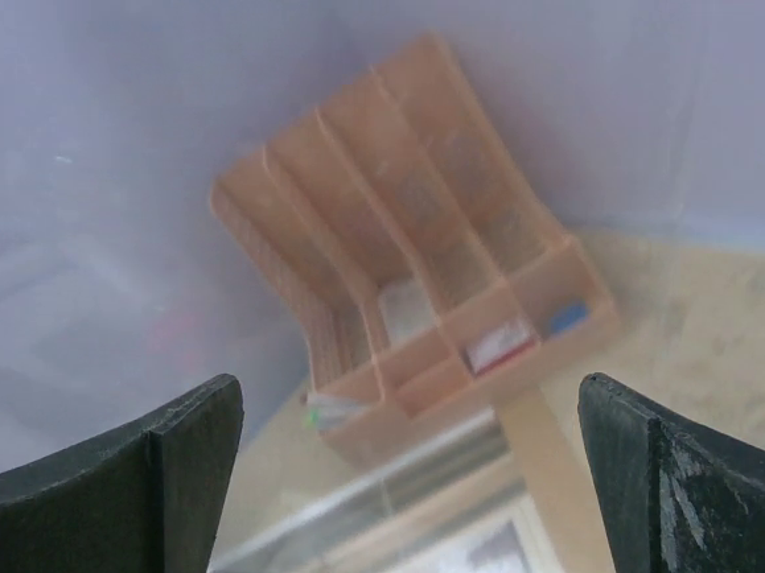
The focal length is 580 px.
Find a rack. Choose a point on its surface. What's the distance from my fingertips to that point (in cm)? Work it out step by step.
Where the fingertips would meet: at (409, 384), depth ≈ 15.0 cm
Rack: at (379, 203), depth ≈ 73.4 cm
Ahead = object depth - fingertip depth = 73.4 - 15.0 = 58.4 cm
Right of the fingertips ≈ -4.5 cm
Down from the fingertips ≈ -17.2 cm
Distance = √(ahead² + right² + down²) = √(58.4² + (-4.5)² + (-17.2)²) = 61.0 cm
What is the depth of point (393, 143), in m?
0.727
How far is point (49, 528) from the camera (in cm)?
7.1
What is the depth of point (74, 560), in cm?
7.6
